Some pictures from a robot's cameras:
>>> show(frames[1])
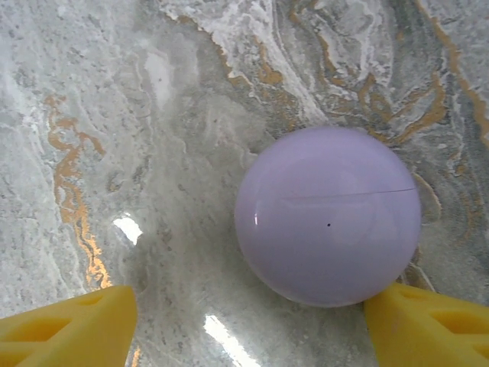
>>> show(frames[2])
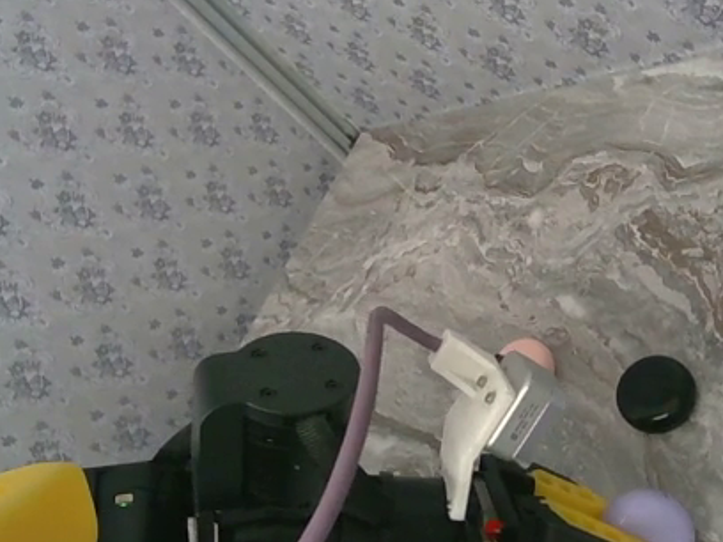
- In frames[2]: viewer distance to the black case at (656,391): 0.417 meters
